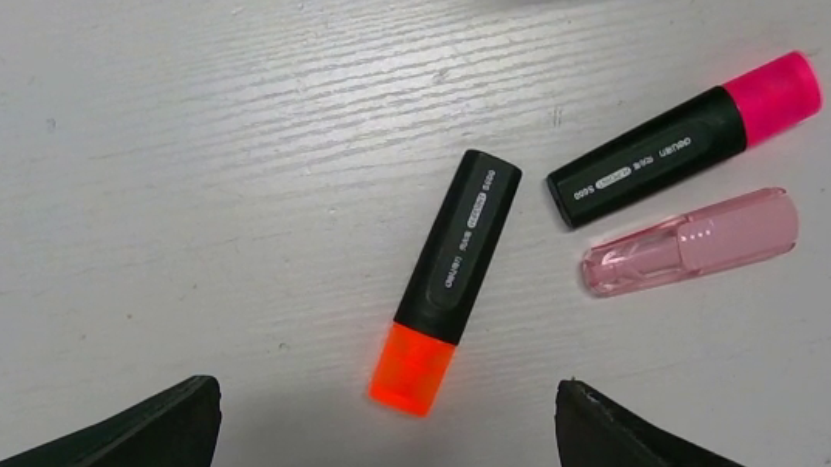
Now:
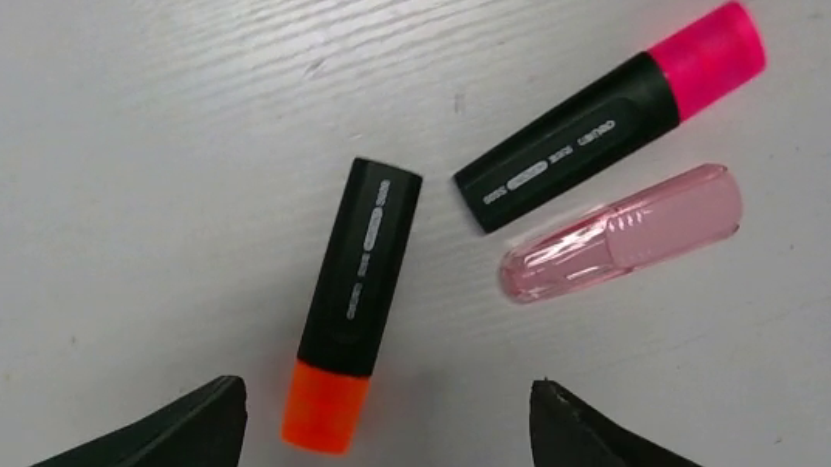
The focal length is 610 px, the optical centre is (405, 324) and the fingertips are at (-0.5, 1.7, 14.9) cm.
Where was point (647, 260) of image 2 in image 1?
[713, 266]
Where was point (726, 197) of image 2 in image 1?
[784, 216]
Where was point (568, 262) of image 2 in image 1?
[643, 259]
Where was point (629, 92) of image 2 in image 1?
[704, 116]
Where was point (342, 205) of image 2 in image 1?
[452, 187]
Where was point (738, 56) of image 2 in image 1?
[798, 97]
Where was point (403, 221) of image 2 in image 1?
[502, 207]
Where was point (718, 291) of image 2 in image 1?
[773, 306]
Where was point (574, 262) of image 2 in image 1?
[648, 260]
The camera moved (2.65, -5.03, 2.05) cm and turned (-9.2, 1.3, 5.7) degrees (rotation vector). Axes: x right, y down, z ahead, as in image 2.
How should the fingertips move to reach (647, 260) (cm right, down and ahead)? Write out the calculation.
In image 1: (713, 266)
Lens distortion: small
With the camera's turn undone = (713, 266) rotated by (9.2, -1.3, -5.7) degrees = (693, 135)
Disparity in y = 135 − 260 = -125 px
Pixels from centre = 135 − 324 = -189 px
Depth = (focal length × move down − pixels from centre × move ahead) ÷ disparity = (610 × (-5.03) − (-189) × 2.05) ÷ (-125) = (-3068.3 − (-387.45)) ÷ (-125) = -2680.85 ÷ (-125) = 21.4 cm
Right of the camera = (x − centre x) × depth ÷ focal length = (647 − 405) × 21.4 ÷ 610 = 8.5 cm
Down from the camera = (y − centre y) × depth ÷ focal length = (260 − 324) × 21.4 ÷ 610 = -2.2 cm
Offset = (right, down, depth) − fingertips = (8.5, -2.2, 21.4) − (-0.5, 1.7, 14.9) = (9.0, -3.9, 6.5) cm
Between the fingers? no
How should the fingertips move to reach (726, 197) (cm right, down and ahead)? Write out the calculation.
In image 1: (784, 216)
Lens distortion: small
With the camera's turn undone = (784, 216) rotated by (9.2, -1.3, -5.7) degrees = (765, 75)
Disparity in y = 75 − 197 = -122 px
Pixels from centre = 75 − 324 = -249 px
Depth = (focal length × move down − pixels from centre × move ahead) ÷ disparity = (610 × (-5.03) − (-249) × 2.05) ÷ (-122) = (-3068.3 − (-510.45)) ÷ (-122) = -2557.85 ÷ (-122) = 21.0 cm
Right of the camera ≈ 11.2 cm
Down from the camera ≈ -4.4 cm
Offset = (right, down, depth) − fingertips = (11.2, -4.4, 21.0) − (-0.5, 1.7, 14.9) = (11.7, -6.1, 6.1) cm
Between the fingers? no
